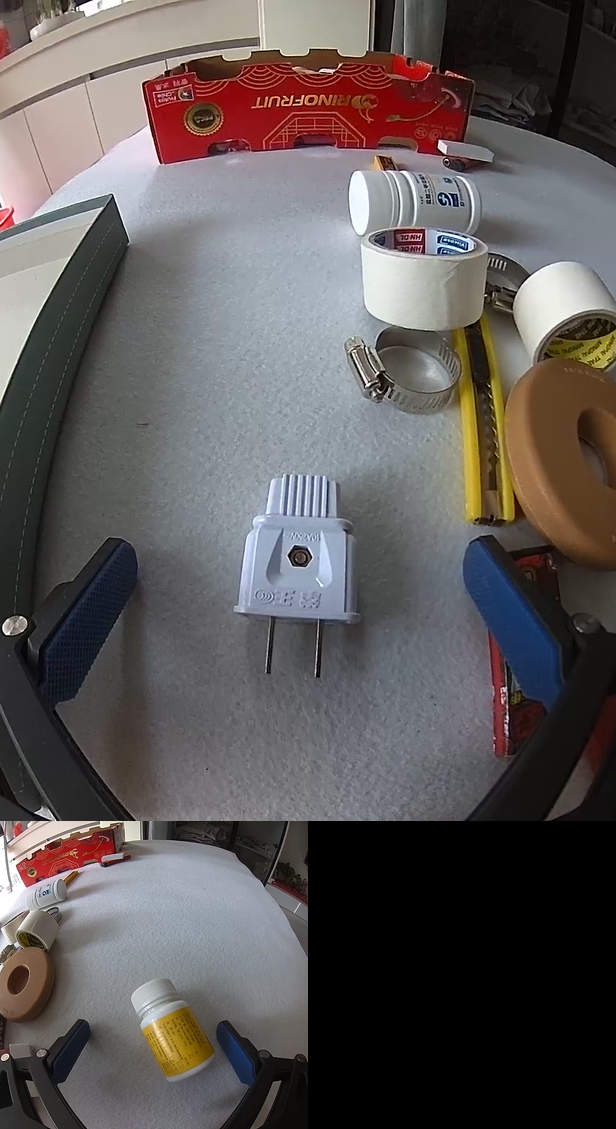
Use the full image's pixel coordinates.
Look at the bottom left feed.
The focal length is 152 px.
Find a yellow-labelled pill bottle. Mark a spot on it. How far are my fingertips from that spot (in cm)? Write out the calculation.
Where the fingertips would meet: at (154, 1019), depth ~ 12.9 cm
Yellow-labelled pill bottle: at (173, 1030), depth ~ 7.6 cm
Forward = object depth - fingertip depth = 7.6 - 12.9 = -5.3 cm
Right of the fingertips ~ 1.0 cm
Down from the fingertips ~ -0.8 cm
Total distance = sqrt(forward**2 + right**2 + down**2) = sqrt((-5.3)**2 + 1.0**2 + (-0.8)**2) = 5.5 cm
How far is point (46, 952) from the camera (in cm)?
13.4
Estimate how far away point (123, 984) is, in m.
0.126
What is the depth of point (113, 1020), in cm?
11.3
